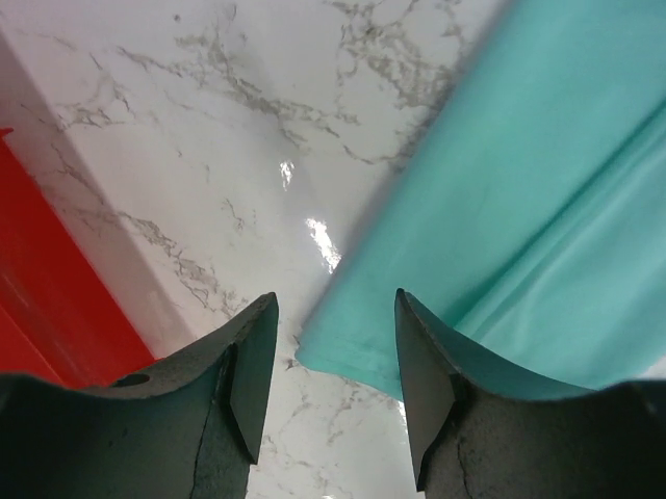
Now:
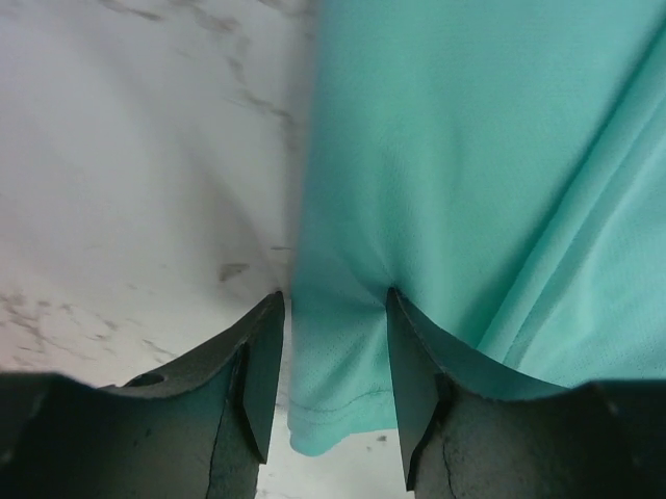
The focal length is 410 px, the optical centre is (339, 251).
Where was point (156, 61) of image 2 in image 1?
[362, 181]
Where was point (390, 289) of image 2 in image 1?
moved
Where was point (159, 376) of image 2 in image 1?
on the gripper
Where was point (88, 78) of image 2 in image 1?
[327, 184]
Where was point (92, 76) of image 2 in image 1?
[329, 183]
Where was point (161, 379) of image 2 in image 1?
on the gripper
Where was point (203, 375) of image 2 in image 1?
on the gripper
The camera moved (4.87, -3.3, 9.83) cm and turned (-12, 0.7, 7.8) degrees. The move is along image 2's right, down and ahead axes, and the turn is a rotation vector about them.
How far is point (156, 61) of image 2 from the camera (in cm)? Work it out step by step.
Same point in image 1: (362, 181)
Lens distortion: small
With the camera's turn undone = (362, 181) rotated by (12, -0.7, -7.8) degrees = (342, 86)
Parallax in x = 342 - 156 = 186 px
Pixels from centre = 342 - 339 = 3 px
Depth = (focal length * move right - pixels from centre * move ahead) / parallax = (410 * 4.87 - 3 * 9.83) / 186 = (1996.7 - 29.49) / 186 = 1967.21 / 186 = 10.6 cm
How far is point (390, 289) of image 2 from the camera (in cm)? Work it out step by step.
Same point in image 1: it moved, so can't triangulate
Estimated depth ~ 14.9 cm
